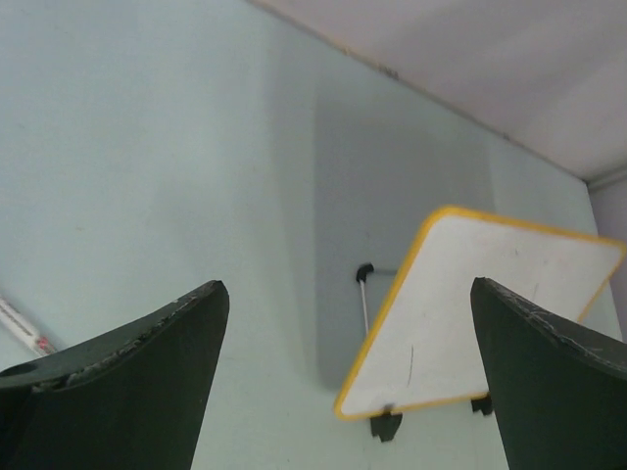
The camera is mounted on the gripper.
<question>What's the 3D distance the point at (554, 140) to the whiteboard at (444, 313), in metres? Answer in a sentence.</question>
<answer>The estimated distance from the whiteboard at (444, 313) to the point at (554, 140) is 0.564 metres.</answer>
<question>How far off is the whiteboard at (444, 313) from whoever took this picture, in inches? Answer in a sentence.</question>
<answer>The range from the camera to the whiteboard at (444, 313) is 13.6 inches.</answer>
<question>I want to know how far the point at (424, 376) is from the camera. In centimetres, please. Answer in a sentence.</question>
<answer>From the lens, the point at (424, 376) is about 38.4 centimetres away.</answer>
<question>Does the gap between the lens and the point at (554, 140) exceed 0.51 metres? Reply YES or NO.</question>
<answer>YES</answer>
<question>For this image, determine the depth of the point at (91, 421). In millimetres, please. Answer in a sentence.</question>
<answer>In camera coordinates, the point at (91, 421) has a depth of 76 millimetres.</answer>
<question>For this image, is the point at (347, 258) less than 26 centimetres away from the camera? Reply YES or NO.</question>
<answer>NO</answer>
